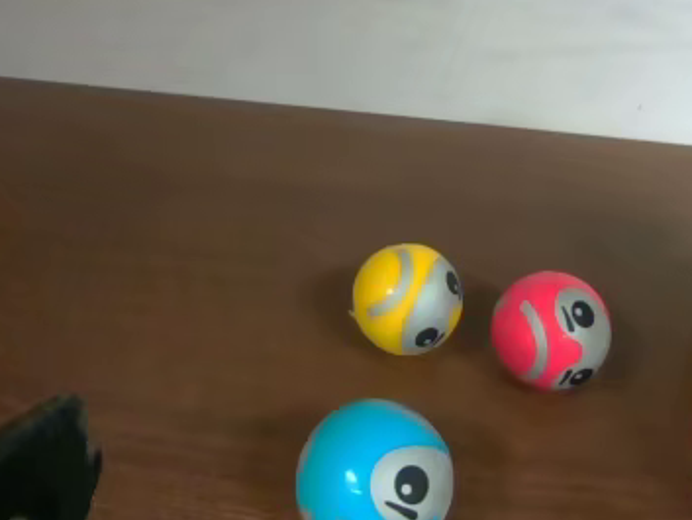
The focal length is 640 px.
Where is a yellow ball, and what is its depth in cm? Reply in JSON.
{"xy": [408, 287], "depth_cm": 32.1}
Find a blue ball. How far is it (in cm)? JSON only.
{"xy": [373, 464], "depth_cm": 22.1}
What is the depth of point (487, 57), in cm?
61.4
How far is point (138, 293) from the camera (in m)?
0.39
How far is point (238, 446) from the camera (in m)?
0.29
